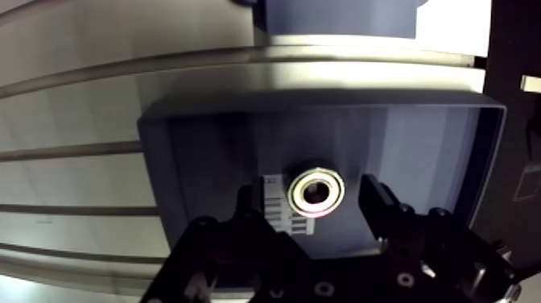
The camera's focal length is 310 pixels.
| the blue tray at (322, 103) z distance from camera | 146 millimetres |
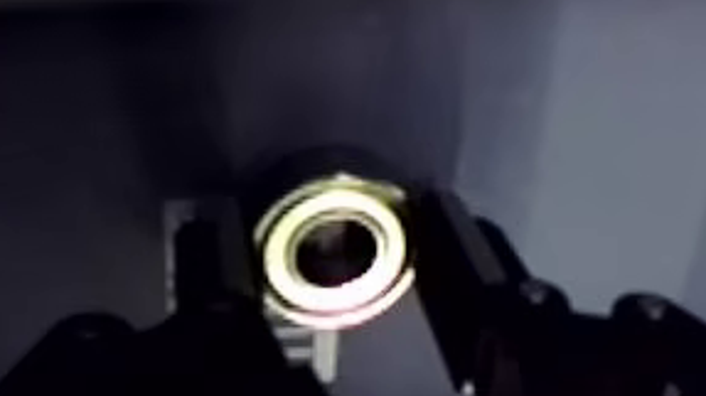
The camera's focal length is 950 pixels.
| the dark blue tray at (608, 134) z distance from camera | 192 millimetres |
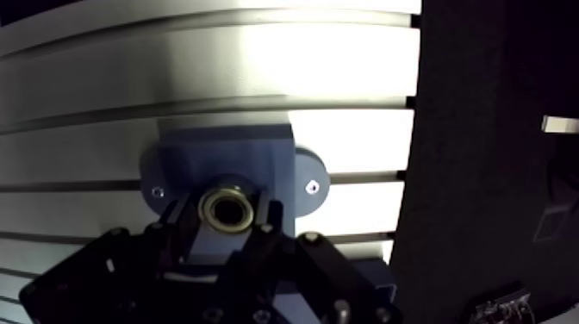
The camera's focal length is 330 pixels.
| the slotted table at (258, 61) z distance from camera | 174 millimetres |
